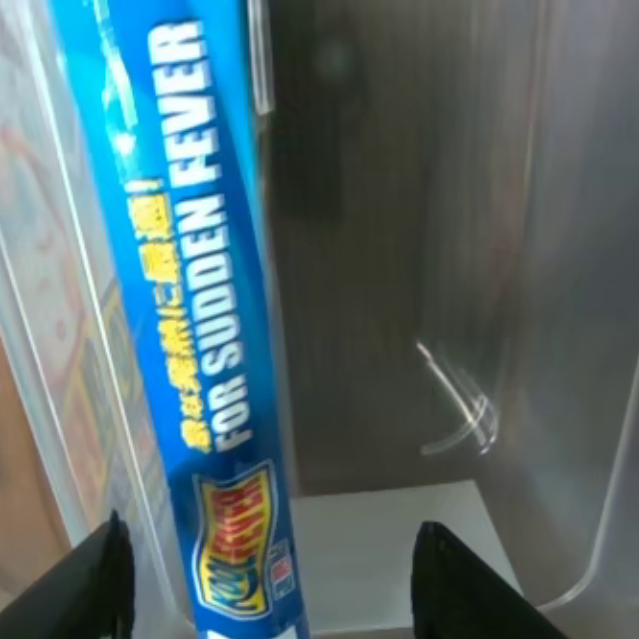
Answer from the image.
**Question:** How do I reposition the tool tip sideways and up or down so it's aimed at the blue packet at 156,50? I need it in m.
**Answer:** 0.013 m left / 0.072 m up.

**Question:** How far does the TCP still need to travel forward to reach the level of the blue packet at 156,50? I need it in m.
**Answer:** ~0.007 m.

